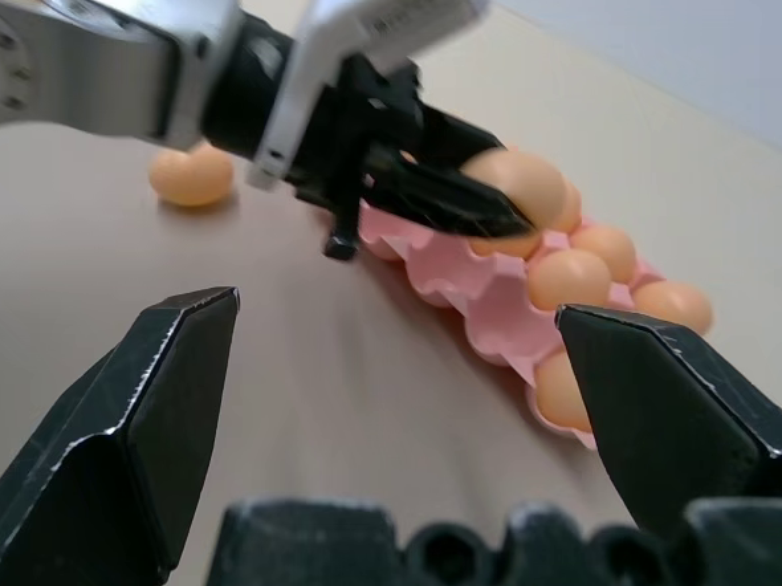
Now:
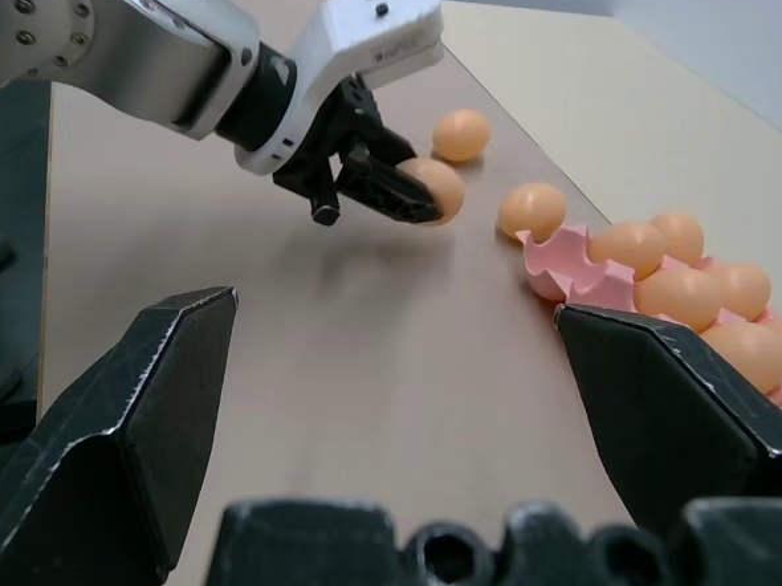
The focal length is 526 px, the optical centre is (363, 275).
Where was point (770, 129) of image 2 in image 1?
[513, 21]
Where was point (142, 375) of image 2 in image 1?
on the gripper
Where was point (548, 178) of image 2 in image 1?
hidden
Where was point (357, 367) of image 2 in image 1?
hidden
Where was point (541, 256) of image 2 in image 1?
hidden
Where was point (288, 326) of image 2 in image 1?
[78, 324]
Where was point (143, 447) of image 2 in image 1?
on the gripper
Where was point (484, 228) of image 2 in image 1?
hidden
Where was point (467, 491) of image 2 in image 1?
[297, 420]
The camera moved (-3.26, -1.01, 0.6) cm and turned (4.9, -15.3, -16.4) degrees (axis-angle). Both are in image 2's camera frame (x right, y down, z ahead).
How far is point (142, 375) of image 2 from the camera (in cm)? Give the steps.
In image 1: it moves with the camera, so can't triangulate
Estimated depth ≈ 6.3 cm
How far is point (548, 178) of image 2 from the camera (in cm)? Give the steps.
In image 1: hidden, so can't triangulate
Estimated depth ≈ 43.2 cm
